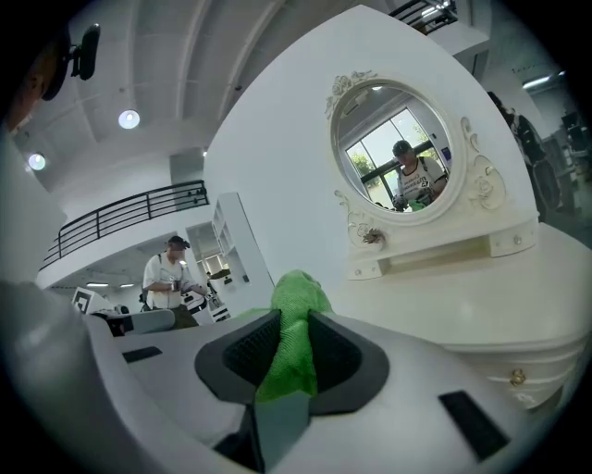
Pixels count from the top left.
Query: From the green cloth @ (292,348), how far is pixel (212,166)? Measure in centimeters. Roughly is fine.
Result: about 319 centimeters
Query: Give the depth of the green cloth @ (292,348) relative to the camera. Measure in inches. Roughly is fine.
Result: about 4 inches
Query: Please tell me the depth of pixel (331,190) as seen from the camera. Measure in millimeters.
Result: about 706 millimeters
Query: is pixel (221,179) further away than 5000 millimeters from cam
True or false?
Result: false
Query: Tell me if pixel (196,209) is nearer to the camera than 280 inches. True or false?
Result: true
